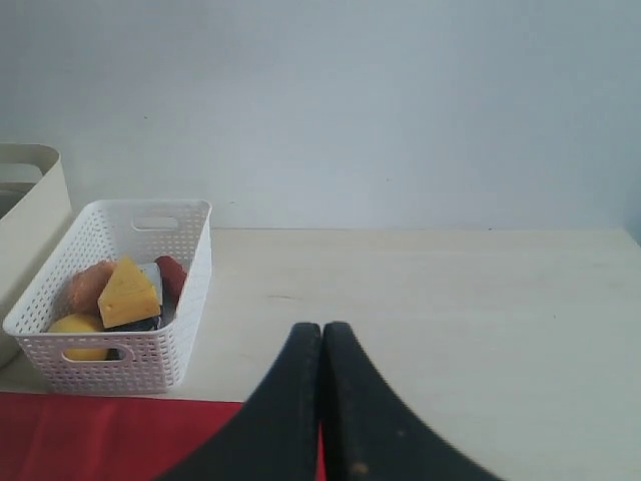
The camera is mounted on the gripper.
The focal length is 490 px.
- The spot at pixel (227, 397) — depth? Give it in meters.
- Looks like 0.47m.
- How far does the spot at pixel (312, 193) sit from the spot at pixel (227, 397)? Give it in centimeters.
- Roughly 29cm in a straight line.
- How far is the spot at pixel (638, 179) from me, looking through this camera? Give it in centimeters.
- Its depth is about 64cm.
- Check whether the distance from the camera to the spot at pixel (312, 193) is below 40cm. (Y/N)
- N.
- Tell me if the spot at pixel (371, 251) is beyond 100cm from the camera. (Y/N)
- N.
